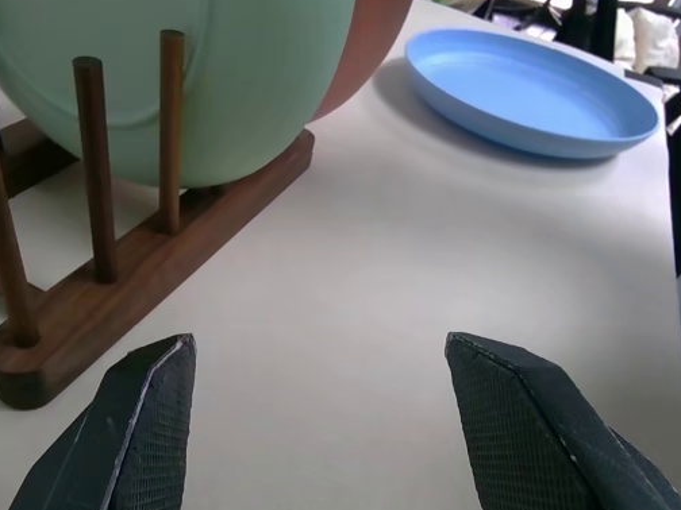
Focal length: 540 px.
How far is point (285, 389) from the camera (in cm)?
19.7
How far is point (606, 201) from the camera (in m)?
0.343
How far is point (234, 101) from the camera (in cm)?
18.3
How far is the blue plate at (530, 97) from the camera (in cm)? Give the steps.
Actual size ≈ 18.8 cm
Opposite edges: (407, 56), (647, 136)
Size in the image = √((647 - 407)² + (136 - 56)²) = 253 px
Distance from the camera = focal length × actual size / size in the image = 540 × 18.8 / 253 = 40.1 cm
